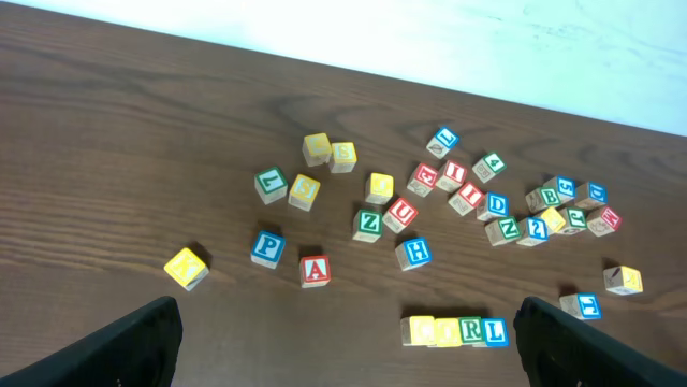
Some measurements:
**how do i move the hand so it points straight at the yellow block at (447,327), left/right and up/down
In metres, please.**
Right 0.115 meters and down 0.237 meters

